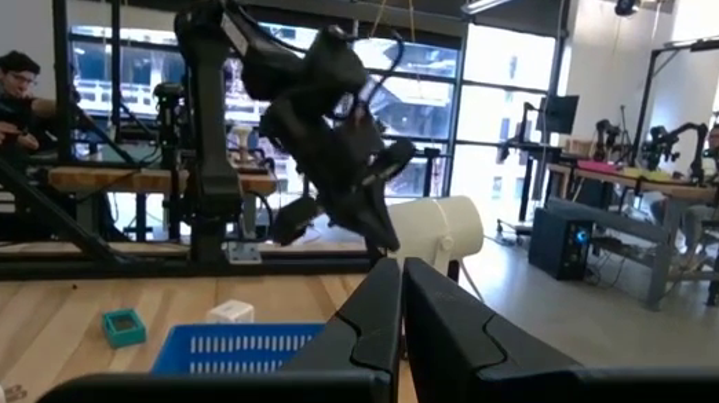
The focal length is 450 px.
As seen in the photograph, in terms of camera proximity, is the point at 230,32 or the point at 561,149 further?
the point at 561,149

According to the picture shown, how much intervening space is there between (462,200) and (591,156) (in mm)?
3334

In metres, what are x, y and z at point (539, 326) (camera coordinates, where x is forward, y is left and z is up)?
(2.491, -1.008, -0.703)

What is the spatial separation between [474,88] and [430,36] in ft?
2.277

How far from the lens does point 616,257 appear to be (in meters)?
3.407

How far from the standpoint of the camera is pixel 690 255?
118.30 inches

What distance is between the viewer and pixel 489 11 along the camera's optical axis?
14.725ft

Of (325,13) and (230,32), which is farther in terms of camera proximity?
(325,13)

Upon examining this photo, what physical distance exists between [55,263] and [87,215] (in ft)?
3.389

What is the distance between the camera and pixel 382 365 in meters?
0.060

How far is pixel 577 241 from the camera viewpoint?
3200 millimetres

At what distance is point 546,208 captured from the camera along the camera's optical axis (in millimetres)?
3390

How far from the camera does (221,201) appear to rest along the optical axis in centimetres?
68.0

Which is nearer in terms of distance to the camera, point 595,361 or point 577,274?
point 595,361

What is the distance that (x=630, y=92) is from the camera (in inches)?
165.22

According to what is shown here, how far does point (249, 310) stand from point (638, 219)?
3238 millimetres

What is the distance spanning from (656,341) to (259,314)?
2605mm

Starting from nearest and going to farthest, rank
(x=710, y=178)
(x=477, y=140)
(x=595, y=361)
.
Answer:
1. (x=595, y=361)
2. (x=710, y=178)
3. (x=477, y=140)

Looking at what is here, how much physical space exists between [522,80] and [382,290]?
16.546 feet

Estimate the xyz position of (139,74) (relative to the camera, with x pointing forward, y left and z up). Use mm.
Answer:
(3526, 1715, 988)

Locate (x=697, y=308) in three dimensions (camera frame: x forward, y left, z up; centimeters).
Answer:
(292.2, -225.1, -71.6)

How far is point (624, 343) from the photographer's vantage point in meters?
2.366

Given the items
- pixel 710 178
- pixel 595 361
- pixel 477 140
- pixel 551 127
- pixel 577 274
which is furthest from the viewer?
pixel 477 140
